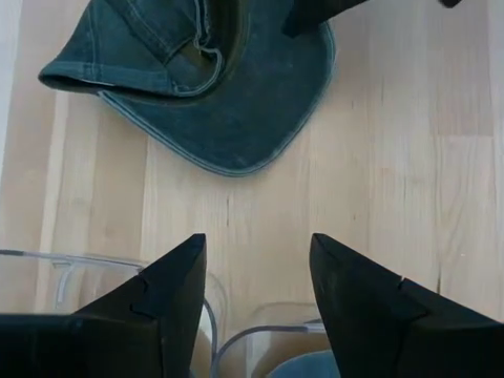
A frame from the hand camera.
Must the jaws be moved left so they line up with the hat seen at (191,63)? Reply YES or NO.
YES
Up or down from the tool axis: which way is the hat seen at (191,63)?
up
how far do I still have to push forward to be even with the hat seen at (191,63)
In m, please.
0.198
